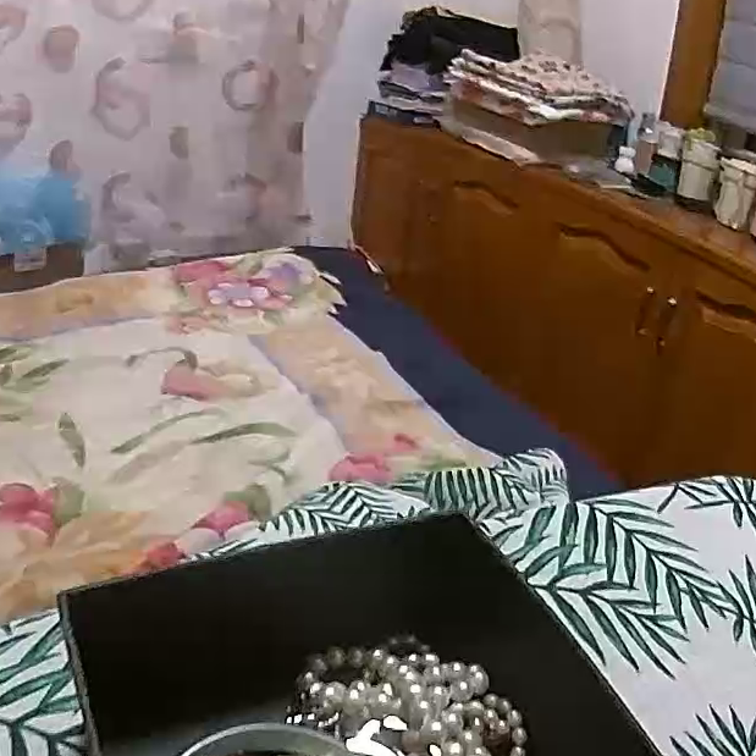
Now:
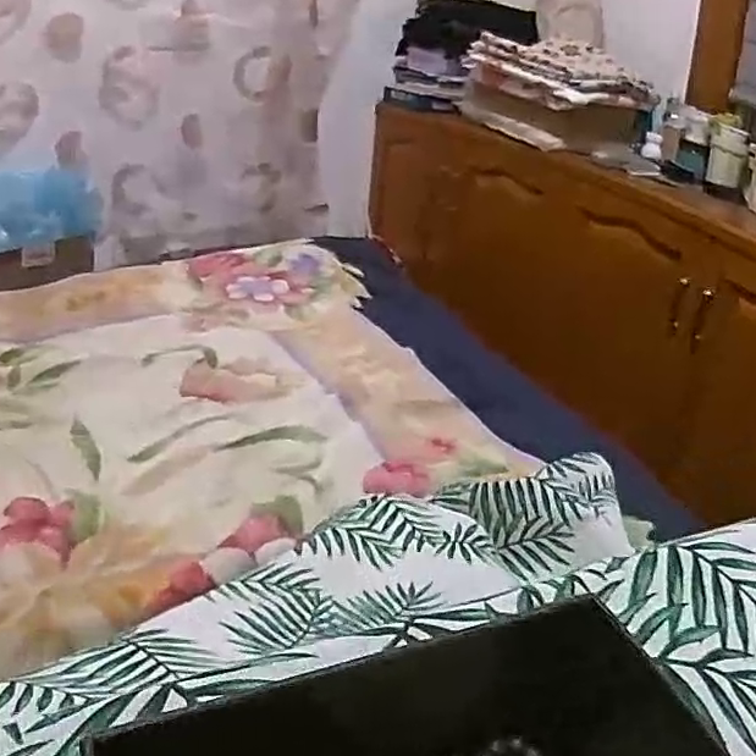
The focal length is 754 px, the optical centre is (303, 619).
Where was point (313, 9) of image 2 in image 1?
[300, 24]
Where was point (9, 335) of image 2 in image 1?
[1, 334]
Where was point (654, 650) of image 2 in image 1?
[542, 579]
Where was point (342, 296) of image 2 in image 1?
[319, 302]
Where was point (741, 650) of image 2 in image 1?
[627, 584]
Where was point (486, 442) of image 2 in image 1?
[447, 439]
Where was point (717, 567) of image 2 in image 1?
[612, 518]
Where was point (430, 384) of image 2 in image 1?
[397, 384]
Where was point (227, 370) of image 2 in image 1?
[207, 371]
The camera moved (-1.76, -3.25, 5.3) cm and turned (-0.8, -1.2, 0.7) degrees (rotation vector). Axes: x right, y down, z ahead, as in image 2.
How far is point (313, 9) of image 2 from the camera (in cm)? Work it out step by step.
Match in image 1: (300, 24)
Lens distortion: too large to triangulate
Estimated depth ≈ 144.6 cm
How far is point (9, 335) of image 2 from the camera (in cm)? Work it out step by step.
Match in image 1: (1, 334)
Lens distortion: too large to triangulate
Estimated depth ≈ 101.2 cm
